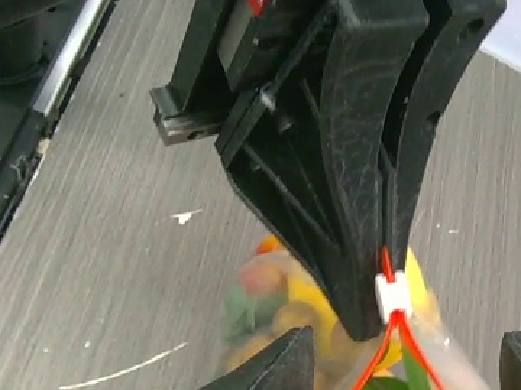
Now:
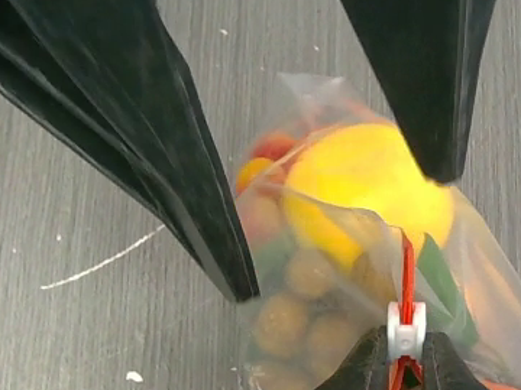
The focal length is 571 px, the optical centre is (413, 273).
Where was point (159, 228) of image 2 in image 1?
[177, 348]
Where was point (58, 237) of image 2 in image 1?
[87, 344]
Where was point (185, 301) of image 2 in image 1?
out of view
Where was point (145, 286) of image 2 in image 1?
out of view
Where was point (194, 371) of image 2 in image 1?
out of view
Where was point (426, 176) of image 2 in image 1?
moved
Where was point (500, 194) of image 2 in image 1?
[477, 357]
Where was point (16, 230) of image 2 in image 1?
[52, 333]
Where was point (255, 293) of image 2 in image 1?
moved
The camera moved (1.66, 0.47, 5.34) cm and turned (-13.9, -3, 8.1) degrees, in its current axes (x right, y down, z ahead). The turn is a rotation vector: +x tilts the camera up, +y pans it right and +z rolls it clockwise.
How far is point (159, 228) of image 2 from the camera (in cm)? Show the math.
Same point in image 1: (177, 348)
Lens distortion: small
Corrected for the turn = (177, 348) rotated by (13.9, 3, -8.1) degrees = (216, 239)
Disparity in x = 216 - 159 = 57 px
Pixels from centre = 216 - 413 = -197 px
Depth = (focal length × move right - pixels from centre × move ahead) / disparity = (571 × 1.66 - (-197) × 5.34) / 57 = (947.86 - (-1051.98)) / 57 = 1999.84 / 57 = 35.1 cm
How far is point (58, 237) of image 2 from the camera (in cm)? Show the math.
Same point in image 1: (87, 344)
Lens distortion: small
Corrected for the turn = (87, 344) rotated by (13.9, 3, -8.1) degrees = (131, 247)
Disparity in x = 131 - 58 = 73 px
Pixels from centre = 131 - 413 = -282 px
Depth = (focal length × move right - pixels from centre × move ahead) / disparity = (571 × 1.66 - (-282) × 5.34) / 73 = (947.86 - (-1505.88)) / 73 = 2453.74 / 73 = 33.6 cm
